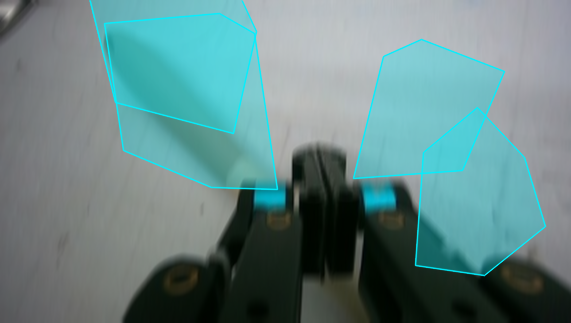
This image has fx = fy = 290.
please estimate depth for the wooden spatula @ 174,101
5.1 inches

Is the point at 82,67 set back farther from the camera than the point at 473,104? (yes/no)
Yes

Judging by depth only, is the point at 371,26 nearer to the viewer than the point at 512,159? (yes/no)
No

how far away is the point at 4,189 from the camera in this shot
6.9 inches

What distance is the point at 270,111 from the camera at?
5.1 inches

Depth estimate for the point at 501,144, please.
3.8 inches

